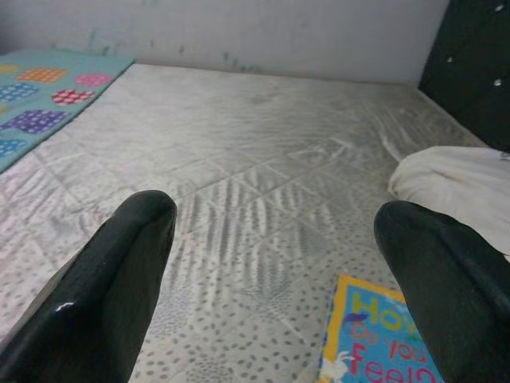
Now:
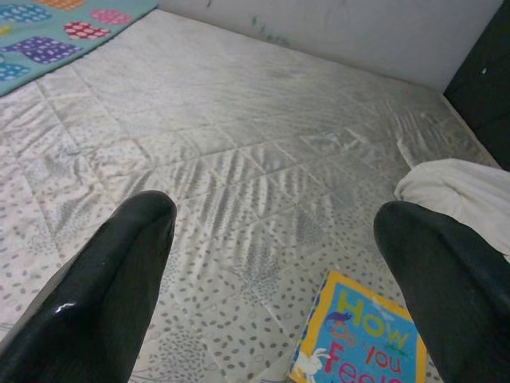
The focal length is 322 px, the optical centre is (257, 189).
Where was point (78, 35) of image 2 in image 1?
[65, 102]
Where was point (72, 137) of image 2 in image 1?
[74, 196]
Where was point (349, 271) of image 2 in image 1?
[357, 272]
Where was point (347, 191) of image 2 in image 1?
[343, 197]
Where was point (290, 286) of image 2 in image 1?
[303, 297]
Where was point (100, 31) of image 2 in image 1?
[85, 94]
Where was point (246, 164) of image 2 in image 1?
[241, 190]
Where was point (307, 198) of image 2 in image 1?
[305, 210]
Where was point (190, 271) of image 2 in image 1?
[205, 300]
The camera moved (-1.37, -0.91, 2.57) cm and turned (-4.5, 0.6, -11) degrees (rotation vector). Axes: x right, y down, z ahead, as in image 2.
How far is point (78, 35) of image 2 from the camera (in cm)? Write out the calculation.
Same point in image 1: (65, 102)
Lens distortion: small
Corrected for the turn = (65, 102) rotated by (4.5, -0.6, 11) degrees = (78, 37)
Shift in y = 37 - 35 = 2 px, too small to triangulate
Depth: about 95.5 cm
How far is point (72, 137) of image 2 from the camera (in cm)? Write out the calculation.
Same point in image 1: (74, 196)
Lens distortion: small
Corrected for the turn = (74, 196) rotated by (4.5, -0.6, 11) degrees = (73, 135)
Shift in y = 135 - 137 = -2 px, too small to triangulate
Depth: about 63.8 cm
